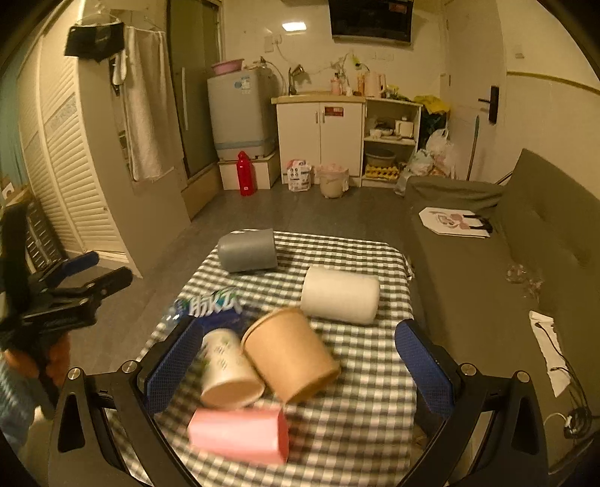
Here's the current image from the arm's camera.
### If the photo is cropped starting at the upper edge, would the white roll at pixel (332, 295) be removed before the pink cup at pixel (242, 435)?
yes

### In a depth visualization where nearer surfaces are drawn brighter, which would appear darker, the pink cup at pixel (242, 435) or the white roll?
the white roll

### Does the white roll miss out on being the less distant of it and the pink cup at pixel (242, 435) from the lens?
yes

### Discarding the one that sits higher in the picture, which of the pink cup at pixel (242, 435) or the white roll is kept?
the pink cup

